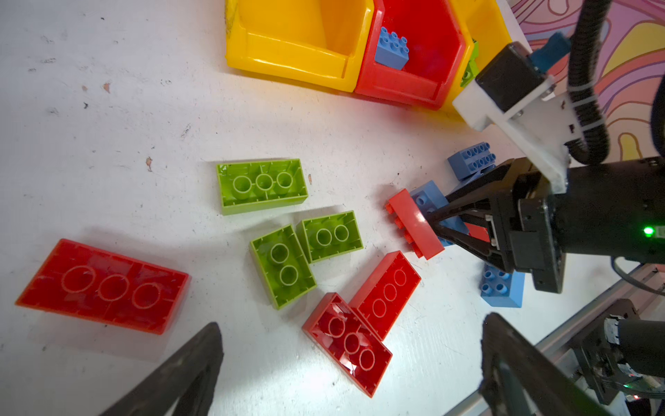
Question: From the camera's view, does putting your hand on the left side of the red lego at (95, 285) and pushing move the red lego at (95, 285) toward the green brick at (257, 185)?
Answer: yes

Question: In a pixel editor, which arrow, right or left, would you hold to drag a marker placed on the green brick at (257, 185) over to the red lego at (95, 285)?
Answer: left

